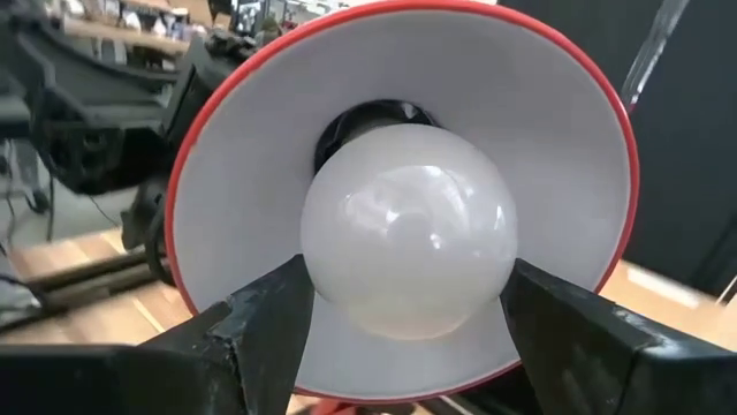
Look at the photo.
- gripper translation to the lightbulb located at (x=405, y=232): 0 cm left; 2 cm up; 2 cm back
